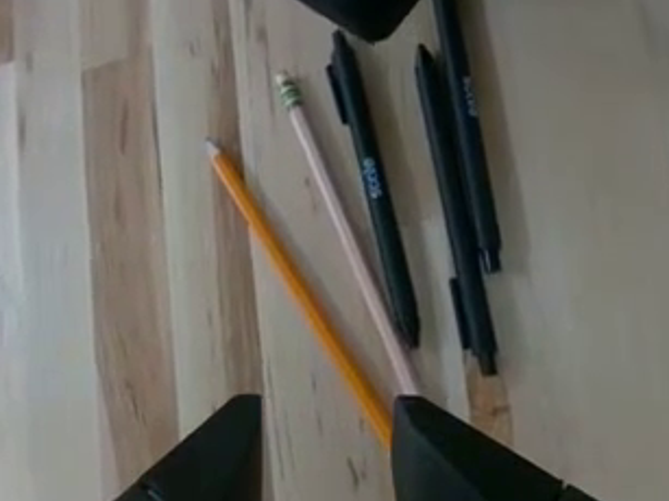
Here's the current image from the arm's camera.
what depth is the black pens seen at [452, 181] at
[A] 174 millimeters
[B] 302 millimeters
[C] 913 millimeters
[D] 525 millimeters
B

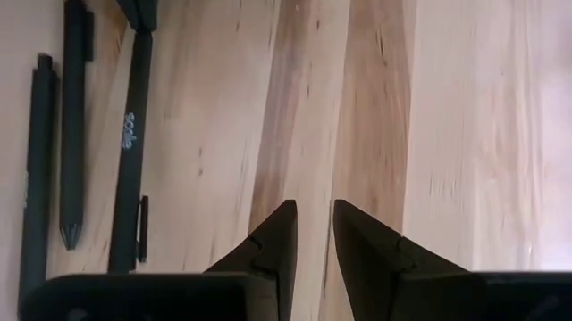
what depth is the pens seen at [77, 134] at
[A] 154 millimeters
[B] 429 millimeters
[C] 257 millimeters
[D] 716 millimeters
A

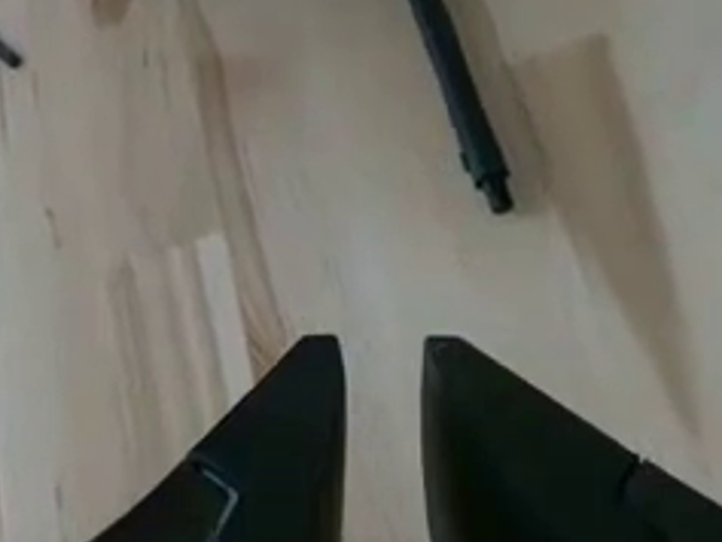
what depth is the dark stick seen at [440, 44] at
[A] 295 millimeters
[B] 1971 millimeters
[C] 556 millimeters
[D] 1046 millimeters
A

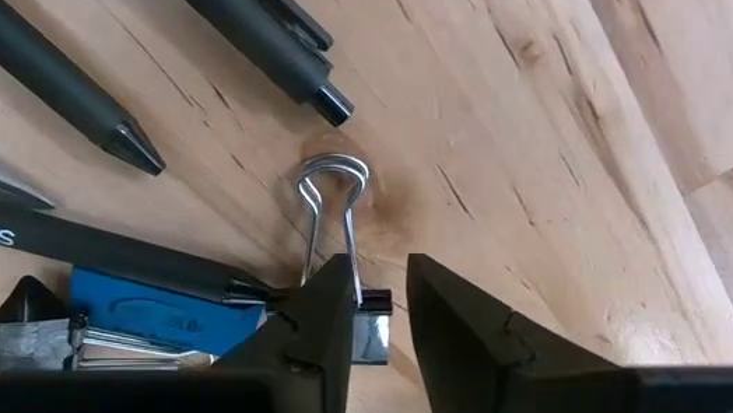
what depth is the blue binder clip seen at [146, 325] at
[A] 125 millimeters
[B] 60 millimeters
A

